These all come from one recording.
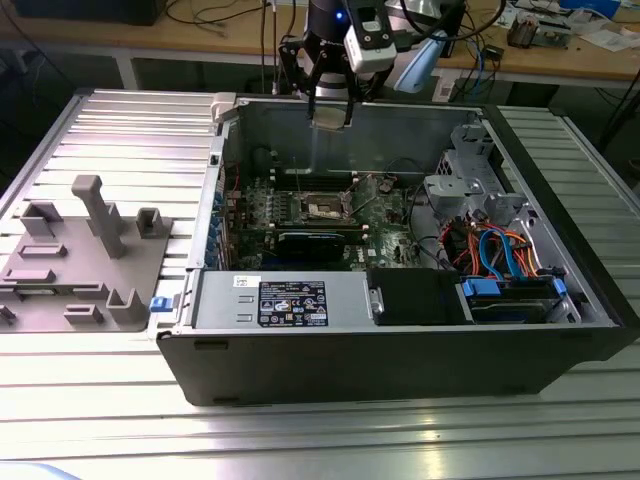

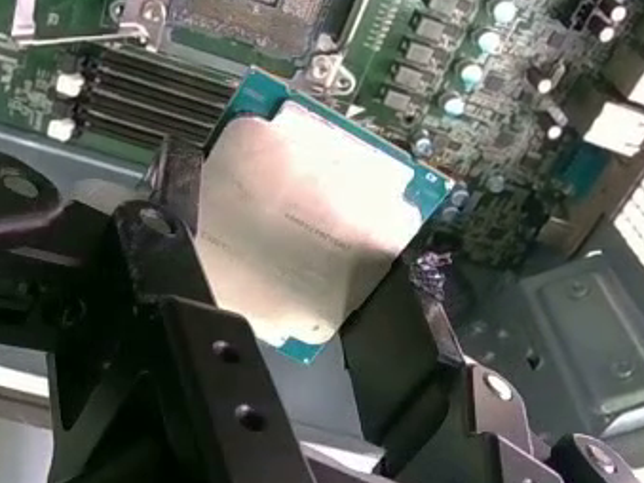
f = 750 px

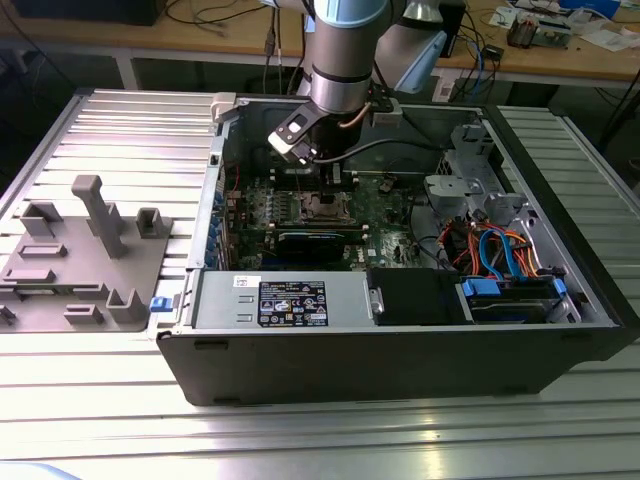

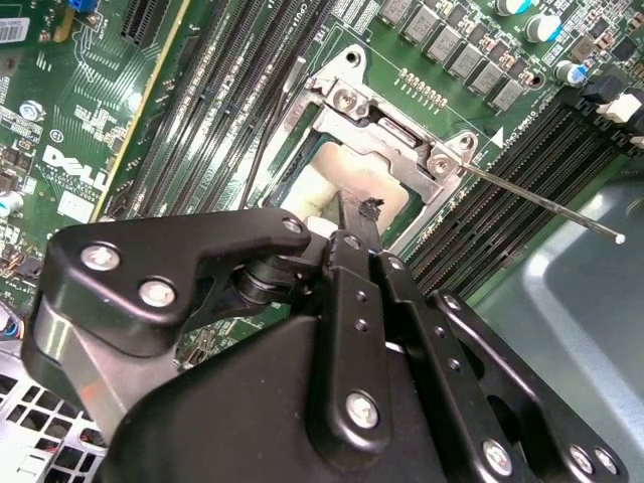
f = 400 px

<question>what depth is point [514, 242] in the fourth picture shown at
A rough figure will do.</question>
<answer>18 cm</answer>
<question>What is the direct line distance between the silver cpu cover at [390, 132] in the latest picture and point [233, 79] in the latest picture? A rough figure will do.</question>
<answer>6 cm</answer>
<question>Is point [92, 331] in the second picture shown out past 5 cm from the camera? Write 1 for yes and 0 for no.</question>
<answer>1</answer>
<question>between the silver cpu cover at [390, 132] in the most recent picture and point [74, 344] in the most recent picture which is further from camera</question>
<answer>the silver cpu cover at [390, 132] in the most recent picture</answer>
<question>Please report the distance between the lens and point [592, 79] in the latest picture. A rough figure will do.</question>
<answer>14 cm</answer>
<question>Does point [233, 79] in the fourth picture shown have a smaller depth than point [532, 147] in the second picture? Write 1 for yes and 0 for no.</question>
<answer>1</answer>
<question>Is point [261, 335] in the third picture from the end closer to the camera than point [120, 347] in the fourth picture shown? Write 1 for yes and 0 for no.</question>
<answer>0</answer>
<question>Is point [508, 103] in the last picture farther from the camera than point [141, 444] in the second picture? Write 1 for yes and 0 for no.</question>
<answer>1</answer>
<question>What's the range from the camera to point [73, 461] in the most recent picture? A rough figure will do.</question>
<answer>22 cm</answer>
